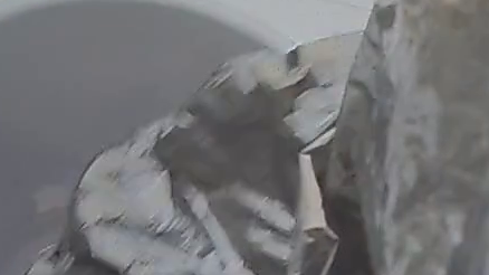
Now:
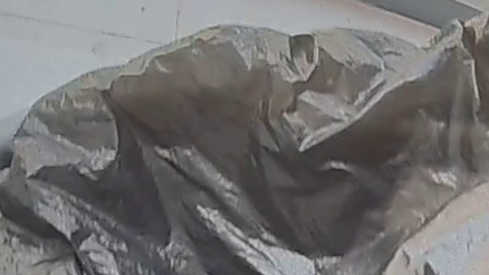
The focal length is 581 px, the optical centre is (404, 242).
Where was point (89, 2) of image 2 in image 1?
out of view
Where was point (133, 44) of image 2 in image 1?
out of view
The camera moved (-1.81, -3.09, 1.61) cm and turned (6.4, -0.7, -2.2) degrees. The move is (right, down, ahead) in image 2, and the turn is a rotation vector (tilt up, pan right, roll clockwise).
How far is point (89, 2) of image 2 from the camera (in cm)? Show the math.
In image 1: out of view, so can't triangulate
Depth by eye ≈ 47.0 cm
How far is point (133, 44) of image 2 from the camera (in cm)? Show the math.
In image 1: out of view, so can't triangulate
Depth by eye ≈ 48.1 cm
